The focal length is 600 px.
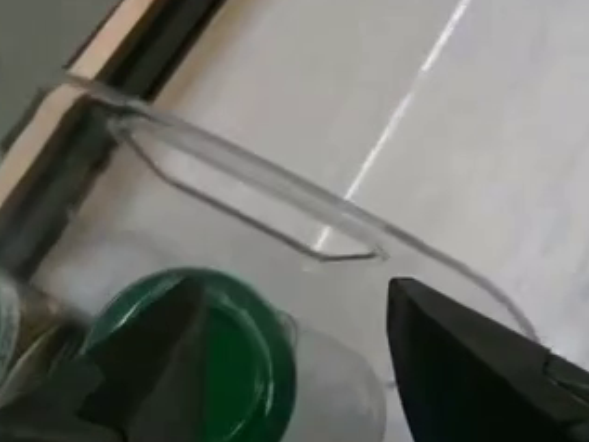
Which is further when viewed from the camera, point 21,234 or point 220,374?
point 21,234

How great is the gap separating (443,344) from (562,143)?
0.690 feet

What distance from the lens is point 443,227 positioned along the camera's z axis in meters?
0.253

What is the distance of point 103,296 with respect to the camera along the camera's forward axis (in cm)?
23.7

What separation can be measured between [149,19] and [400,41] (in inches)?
4.50

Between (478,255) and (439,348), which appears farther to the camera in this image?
(478,255)

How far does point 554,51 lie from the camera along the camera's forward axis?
0.914 ft

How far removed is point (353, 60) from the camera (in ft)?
0.897

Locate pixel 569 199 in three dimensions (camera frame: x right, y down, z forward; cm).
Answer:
(11.3, -0.9, 25.9)

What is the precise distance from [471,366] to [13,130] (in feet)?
0.776

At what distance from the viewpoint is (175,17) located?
0.261m

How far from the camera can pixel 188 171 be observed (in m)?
0.255

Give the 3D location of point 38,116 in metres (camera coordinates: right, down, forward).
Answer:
(-0.111, -0.045, 0.250)

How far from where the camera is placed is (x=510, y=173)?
0.856ft

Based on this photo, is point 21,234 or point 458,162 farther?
point 458,162

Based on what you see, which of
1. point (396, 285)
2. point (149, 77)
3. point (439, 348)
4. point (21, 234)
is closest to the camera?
point (439, 348)

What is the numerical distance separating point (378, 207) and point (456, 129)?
50mm

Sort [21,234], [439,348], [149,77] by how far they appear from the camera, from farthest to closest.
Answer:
1. [149,77]
2. [21,234]
3. [439,348]

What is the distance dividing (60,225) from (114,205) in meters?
0.023

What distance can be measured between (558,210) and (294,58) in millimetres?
130

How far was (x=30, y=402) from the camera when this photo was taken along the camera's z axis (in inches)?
2.42

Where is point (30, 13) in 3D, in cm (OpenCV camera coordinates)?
(-54.5, -42.8, 118.3)

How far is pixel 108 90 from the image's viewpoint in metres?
0.253
